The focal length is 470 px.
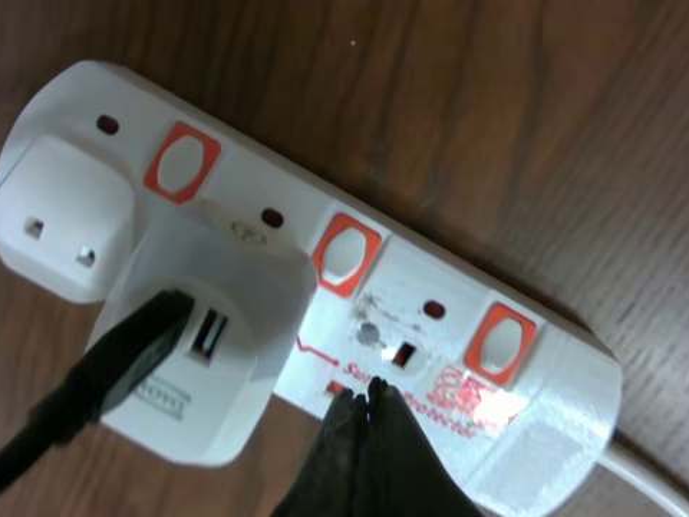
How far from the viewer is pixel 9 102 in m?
0.16

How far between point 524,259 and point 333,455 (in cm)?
10.5

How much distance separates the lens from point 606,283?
0.487ft

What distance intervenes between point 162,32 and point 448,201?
105mm

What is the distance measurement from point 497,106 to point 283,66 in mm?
66

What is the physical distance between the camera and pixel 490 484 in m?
0.15

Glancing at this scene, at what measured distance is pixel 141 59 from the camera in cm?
14.9

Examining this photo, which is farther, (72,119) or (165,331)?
(72,119)

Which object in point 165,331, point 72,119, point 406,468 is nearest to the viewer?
point 406,468

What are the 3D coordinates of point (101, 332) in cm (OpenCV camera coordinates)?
(-5.9, 1.8, 11.3)

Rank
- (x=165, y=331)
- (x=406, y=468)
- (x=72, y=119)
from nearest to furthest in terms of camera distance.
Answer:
1. (x=406, y=468)
2. (x=165, y=331)
3. (x=72, y=119)

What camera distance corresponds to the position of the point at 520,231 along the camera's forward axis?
14.7cm

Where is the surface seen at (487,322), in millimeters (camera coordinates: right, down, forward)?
(42, 19, 136)

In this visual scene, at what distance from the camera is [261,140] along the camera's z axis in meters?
0.15

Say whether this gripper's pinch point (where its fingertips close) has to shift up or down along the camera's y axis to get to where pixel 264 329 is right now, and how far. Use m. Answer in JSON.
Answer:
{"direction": "up", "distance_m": 0.018}

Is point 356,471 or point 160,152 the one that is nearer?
point 356,471

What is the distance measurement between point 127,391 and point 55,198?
0.248 feet

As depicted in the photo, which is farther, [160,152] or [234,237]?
[160,152]

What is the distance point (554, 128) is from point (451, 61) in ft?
0.12

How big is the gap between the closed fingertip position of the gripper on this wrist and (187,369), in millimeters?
43

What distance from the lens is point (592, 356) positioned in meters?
0.14

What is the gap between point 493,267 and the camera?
0.15 meters

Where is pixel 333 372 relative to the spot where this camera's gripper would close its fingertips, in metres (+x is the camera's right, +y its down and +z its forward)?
(-0.005, 0.001, 0.049)

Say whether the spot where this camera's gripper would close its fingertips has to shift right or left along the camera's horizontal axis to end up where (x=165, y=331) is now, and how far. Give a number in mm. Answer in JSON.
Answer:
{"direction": "left", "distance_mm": 39}

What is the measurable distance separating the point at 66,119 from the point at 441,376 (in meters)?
0.13

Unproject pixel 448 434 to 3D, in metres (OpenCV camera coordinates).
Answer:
(0.032, 0.055, 0.144)

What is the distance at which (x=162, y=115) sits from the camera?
135 millimetres
